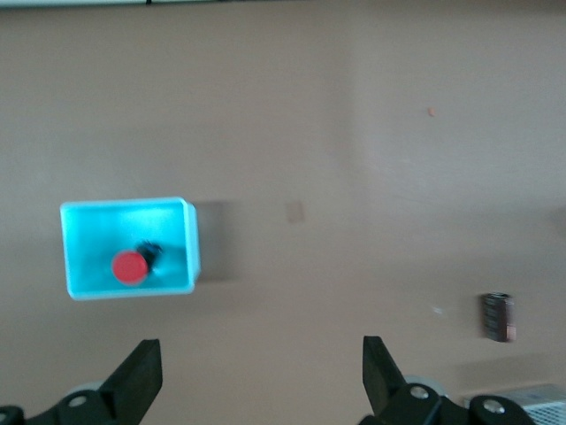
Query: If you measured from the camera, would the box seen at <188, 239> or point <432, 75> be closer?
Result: the box seen at <188, 239>
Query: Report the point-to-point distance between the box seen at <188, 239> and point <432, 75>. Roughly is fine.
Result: roughly 15 inches
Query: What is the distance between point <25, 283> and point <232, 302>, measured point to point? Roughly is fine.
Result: roughly 11 inches
